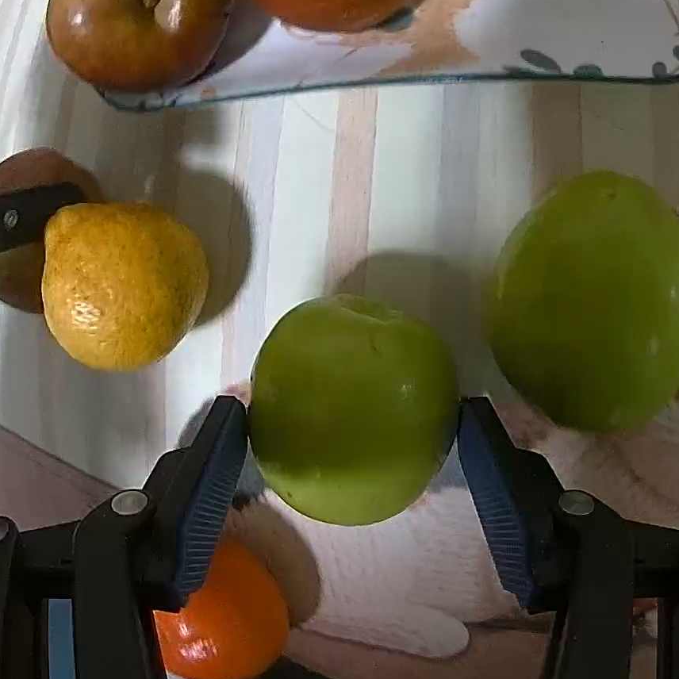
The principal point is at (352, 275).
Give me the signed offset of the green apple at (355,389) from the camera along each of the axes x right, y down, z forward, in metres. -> (0.001, 0.022, 0.099)
